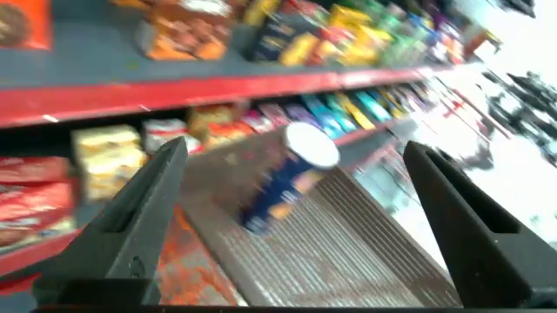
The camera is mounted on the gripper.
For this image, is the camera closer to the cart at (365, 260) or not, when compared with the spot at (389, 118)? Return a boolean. True
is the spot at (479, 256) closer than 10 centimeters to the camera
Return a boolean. True
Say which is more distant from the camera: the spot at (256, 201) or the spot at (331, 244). Probably the spot at (331, 244).
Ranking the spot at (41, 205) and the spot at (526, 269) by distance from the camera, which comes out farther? The spot at (41, 205), I'd say.
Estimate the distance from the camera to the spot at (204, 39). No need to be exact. About 46 centimeters from the camera.
